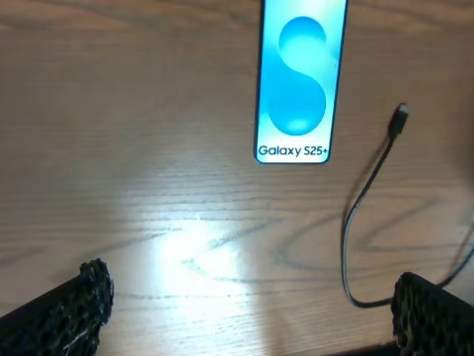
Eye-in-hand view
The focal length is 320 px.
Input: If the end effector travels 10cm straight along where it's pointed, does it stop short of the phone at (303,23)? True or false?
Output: True
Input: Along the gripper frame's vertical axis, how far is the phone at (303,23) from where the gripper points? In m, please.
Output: Up by 0.071m
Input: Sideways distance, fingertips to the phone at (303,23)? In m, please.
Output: Right by 0.045m
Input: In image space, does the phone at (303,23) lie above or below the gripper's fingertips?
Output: Above
